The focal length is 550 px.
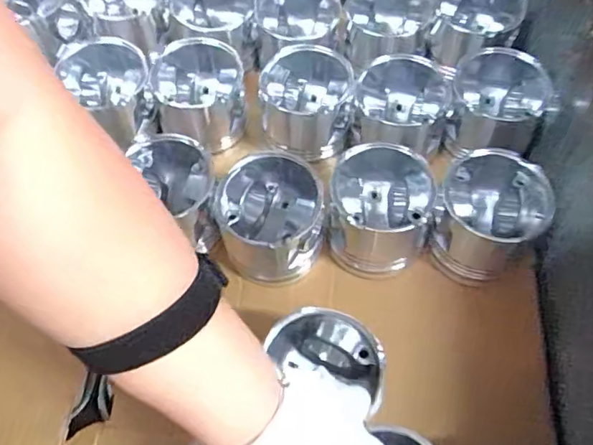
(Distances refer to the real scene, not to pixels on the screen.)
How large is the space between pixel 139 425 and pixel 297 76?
1.235ft

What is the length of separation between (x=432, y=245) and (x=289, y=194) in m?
0.149

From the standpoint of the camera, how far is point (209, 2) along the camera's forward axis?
0.641 meters

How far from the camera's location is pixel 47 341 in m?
0.515

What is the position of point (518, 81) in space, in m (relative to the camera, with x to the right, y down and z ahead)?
(0.230, -0.146, 0.568)

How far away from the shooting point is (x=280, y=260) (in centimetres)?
50.4

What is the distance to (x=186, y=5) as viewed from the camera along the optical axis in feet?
2.077

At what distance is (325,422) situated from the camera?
0.368 m

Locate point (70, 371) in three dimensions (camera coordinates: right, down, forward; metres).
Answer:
(-0.206, 0.136, 0.500)

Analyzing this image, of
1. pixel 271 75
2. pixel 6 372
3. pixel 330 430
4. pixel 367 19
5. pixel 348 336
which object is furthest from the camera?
pixel 367 19

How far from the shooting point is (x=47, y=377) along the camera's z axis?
1.638 ft

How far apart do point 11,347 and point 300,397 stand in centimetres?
30.4

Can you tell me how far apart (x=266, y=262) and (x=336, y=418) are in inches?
6.87

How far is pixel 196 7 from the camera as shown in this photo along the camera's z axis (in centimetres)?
63.6

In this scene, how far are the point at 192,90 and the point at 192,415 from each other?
1.326 feet

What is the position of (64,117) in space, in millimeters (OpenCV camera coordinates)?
(-95, -43, 226)

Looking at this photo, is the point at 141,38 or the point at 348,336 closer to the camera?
the point at 348,336

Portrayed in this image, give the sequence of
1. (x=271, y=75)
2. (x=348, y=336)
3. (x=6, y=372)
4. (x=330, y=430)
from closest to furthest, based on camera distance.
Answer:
(x=330, y=430)
(x=348, y=336)
(x=6, y=372)
(x=271, y=75)

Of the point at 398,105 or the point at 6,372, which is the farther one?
the point at 398,105

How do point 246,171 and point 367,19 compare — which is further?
point 367,19

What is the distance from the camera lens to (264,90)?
55.7cm

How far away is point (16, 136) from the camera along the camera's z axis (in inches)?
8.02

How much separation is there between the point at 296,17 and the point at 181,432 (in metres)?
0.482
